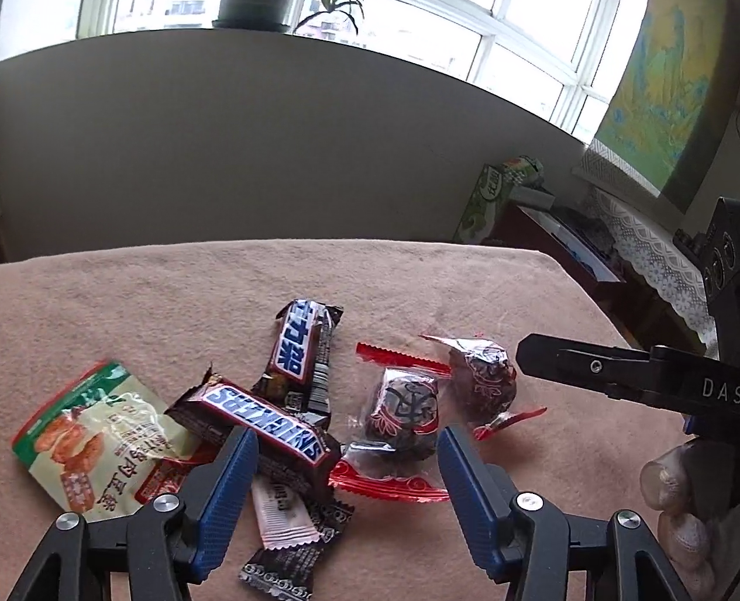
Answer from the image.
Question: Pixel [93, 82] vs pixel [254, 161]: is the first one farther from the camera? Reply YES or NO.
Answer: NO.

Question: Judging by depth only, is pixel [527, 198] nearer to the viewer than pixel [109, 79]? Reply YES or NO.
Answer: NO.

Question: Pixel [217, 145] vs pixel [652, 270]: is the first one farther from the camera? Reply YES or NO.
Answer: NO.

Question: From the camera, how far is pixel [364, 114] in mm?
Answer: Looks like 659 millimeters.

